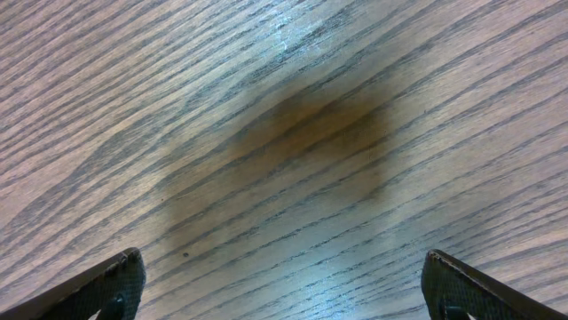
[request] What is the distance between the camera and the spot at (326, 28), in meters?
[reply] It's 0.111 meters away.
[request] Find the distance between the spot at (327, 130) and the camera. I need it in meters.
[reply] About 0.119 meters from the camera.
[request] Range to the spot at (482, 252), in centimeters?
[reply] It's roughly 12.6 centimeters from the lens.
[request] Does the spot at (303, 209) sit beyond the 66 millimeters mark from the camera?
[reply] Yep
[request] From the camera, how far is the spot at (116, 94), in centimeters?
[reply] It's about 12.3 centimeters away.
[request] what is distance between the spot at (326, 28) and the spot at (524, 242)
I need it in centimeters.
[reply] Around 12.4 centimeters.
